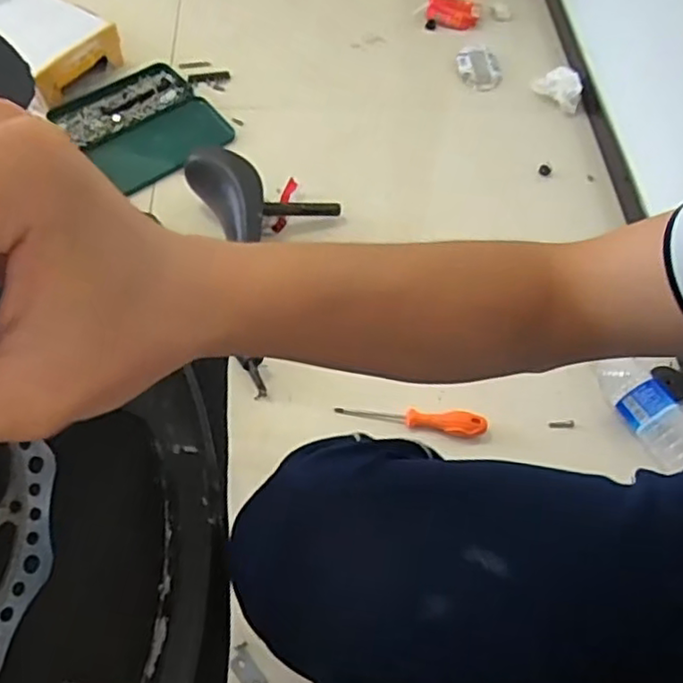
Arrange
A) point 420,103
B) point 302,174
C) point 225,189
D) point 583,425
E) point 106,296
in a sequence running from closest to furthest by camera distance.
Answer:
1. point 106,296
2. point 583,425
3. point 225,189
4. point 302,174
5. point 420,103

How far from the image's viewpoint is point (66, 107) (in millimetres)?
1187

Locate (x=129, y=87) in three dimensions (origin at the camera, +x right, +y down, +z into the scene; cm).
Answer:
(-39.6, -47.4, 123.1)

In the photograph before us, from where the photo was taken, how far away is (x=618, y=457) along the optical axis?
34.54 inches

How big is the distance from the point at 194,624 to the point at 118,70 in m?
1.173

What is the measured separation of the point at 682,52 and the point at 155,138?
85.3cm

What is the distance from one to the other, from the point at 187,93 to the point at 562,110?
701 millimetres

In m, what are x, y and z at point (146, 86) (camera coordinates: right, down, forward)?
(-0.364, -0.476, 1.232)

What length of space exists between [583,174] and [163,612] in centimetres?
104.5

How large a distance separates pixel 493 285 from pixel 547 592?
16.6 centimetres

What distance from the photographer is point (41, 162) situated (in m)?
0.147

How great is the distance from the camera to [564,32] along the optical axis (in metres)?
1.239

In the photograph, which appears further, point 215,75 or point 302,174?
point 215,75

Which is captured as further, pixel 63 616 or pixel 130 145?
pixel 130 145

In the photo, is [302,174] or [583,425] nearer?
[583,425]

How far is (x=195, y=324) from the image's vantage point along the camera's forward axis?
201 mm

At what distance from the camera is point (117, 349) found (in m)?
0.176

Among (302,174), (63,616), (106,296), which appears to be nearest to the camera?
(106,296)

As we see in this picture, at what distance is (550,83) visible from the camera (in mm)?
1238

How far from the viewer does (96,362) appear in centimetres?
17.2

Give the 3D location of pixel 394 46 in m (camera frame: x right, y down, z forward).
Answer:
(0.107, -0.595, 1.334)

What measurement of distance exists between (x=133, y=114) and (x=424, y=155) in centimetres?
53.2

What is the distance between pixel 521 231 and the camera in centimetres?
118.3
